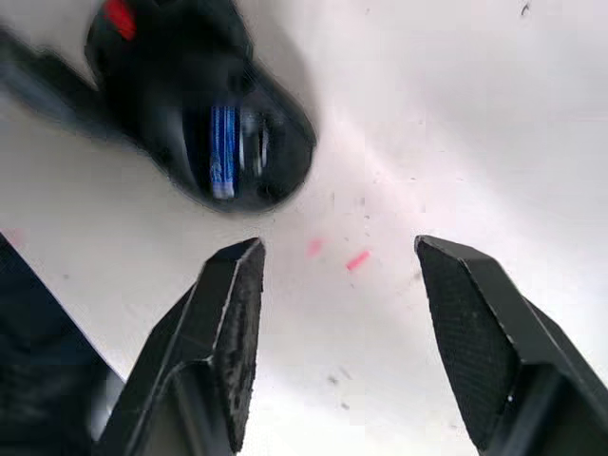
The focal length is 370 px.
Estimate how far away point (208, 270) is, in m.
0.07
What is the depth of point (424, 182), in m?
0.15
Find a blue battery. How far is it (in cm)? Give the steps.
Pixel: (224, 128)
Edge pixels: (222, 199), (225, 106)
Span in pixels = √((225 - 222)² + (199 - 106)²) = 93 px
Physical span ≈ 3.7 cm
Depth = focal length × physical span / span in pixels = 370 × 3.7 / 93 = 14.7 cm
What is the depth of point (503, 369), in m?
0.06
